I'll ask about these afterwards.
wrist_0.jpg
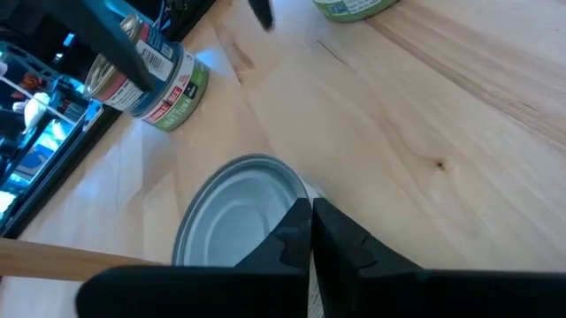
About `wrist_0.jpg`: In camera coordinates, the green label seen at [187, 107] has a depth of 264 millimeters.
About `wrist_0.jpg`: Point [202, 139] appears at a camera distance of 242 millimeters.
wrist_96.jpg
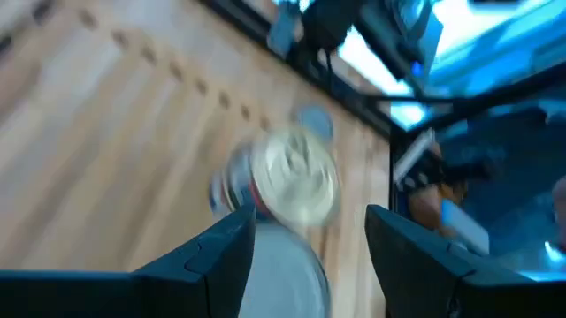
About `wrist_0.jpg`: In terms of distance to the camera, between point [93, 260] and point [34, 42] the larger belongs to point [34, 42].
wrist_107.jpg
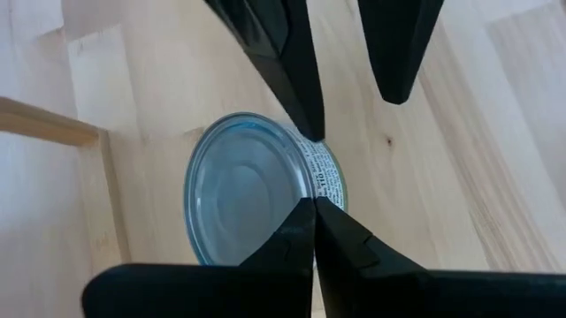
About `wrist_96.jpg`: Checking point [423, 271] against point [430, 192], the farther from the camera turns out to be point [430, 192].
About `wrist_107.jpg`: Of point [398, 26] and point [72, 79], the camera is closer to point [398, 26].
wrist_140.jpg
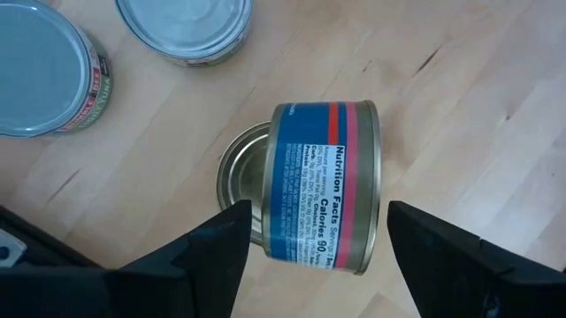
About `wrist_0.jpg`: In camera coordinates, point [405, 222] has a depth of 120 millimeters.
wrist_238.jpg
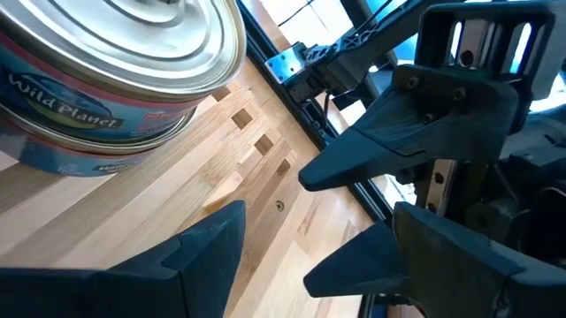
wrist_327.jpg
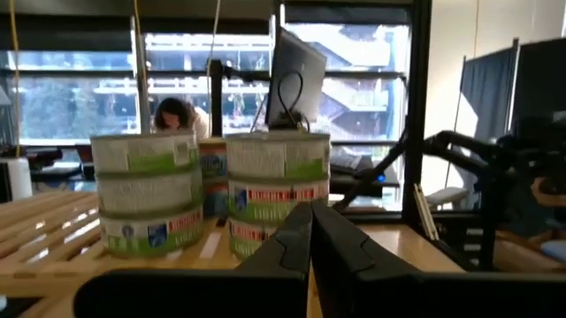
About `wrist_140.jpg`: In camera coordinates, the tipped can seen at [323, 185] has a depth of 106 millimeters.
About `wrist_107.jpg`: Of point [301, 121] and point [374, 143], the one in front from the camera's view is point [301, 121].
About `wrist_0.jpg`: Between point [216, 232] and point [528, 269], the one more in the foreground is point [528, 269].
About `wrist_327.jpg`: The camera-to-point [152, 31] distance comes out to 3110 millimeters.
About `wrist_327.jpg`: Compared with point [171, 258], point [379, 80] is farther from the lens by 3343 millimeters.
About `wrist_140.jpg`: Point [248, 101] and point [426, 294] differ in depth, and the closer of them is point [426, 294].
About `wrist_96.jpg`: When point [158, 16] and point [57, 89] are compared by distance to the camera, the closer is point [57, 89].
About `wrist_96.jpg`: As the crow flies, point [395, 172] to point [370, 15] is 418 millimeters.
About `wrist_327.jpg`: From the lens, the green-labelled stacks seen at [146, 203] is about 212 millimeters away.
